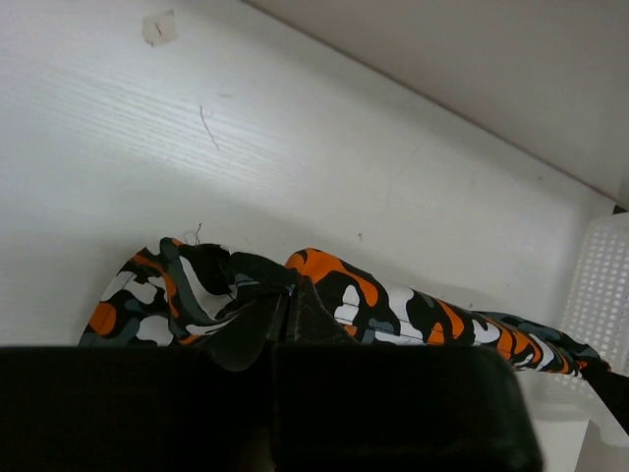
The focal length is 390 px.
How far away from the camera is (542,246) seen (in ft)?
1.801

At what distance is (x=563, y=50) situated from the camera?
0.278 m

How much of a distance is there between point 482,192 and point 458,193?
40mm

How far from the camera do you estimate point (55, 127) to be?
0.897 ft

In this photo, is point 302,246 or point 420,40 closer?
point 420,40

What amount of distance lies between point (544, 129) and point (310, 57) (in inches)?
10.61

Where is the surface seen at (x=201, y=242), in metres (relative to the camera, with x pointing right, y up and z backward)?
(-0.091, -0.004, -0.334)

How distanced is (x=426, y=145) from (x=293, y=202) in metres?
0.171

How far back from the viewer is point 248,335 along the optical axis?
85 millimetres

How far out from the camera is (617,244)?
0.544 m

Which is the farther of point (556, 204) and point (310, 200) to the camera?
point (556, 204)

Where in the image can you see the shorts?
(324, 285)

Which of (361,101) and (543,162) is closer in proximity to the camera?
(361,101)

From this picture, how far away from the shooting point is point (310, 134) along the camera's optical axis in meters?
0.362

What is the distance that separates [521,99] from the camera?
1.194ft

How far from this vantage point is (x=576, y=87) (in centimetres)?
31.9

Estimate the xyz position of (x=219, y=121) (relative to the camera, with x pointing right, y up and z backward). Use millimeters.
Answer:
(-73, 98, -323)

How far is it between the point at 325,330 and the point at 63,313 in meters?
0.286
